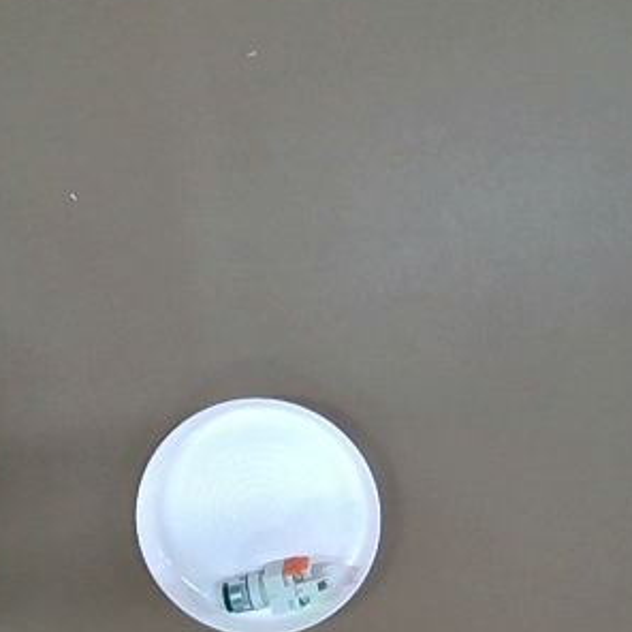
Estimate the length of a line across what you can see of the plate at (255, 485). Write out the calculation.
Real size ~ 18.3 cm
Edge pixels: (137, 517), (378, 517)
Size in the image = 378 - 137 = 241 px
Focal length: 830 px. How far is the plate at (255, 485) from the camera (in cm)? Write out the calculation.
Distance from the camera = focal length * real size / size in the image = 830 * 18.3 / 241 = 63.0 cm
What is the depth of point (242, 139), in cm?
60.3
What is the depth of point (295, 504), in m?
0.631
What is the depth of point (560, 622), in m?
0.643
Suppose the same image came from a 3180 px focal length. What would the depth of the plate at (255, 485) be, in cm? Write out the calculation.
Distance from the camera = focal length * real size / size in the image = 3180 * 18.3 / 241 = 241.5 cm
